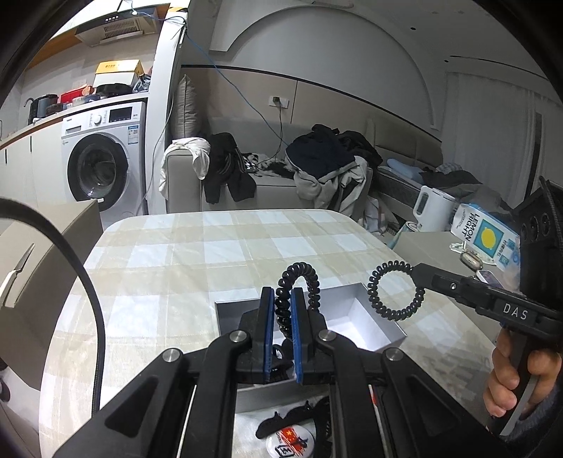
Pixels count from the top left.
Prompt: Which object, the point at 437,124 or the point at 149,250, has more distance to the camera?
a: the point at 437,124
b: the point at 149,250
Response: a

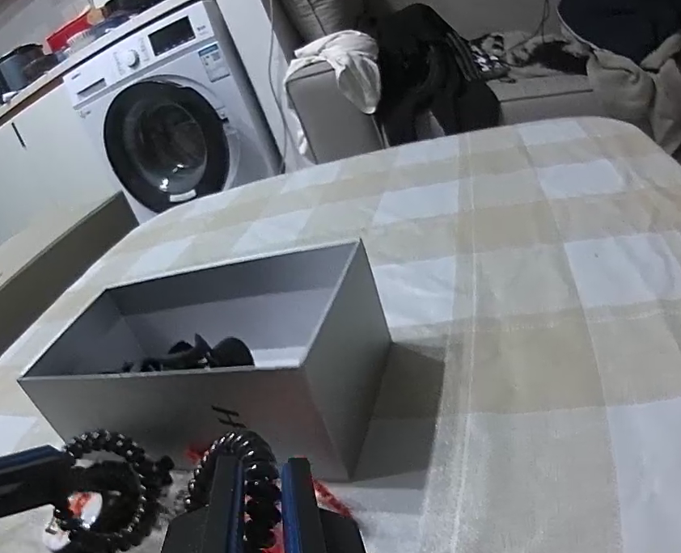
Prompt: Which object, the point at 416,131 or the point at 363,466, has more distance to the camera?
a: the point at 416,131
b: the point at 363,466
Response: a

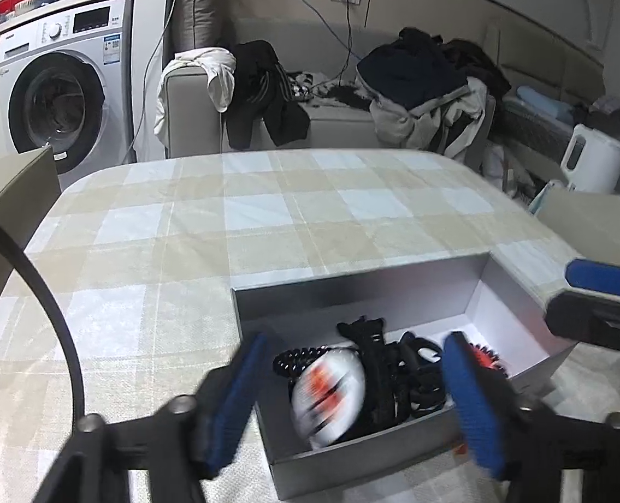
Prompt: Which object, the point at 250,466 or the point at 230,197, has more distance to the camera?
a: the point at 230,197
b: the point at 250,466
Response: a

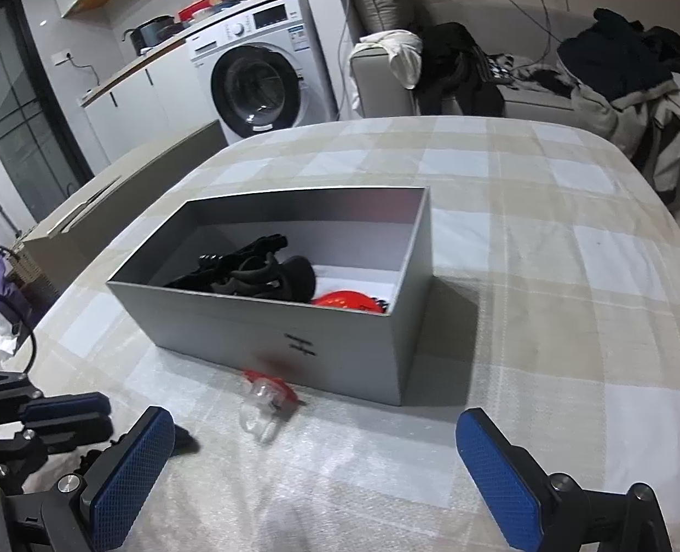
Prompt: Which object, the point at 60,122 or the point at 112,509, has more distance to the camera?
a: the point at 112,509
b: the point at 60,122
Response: b

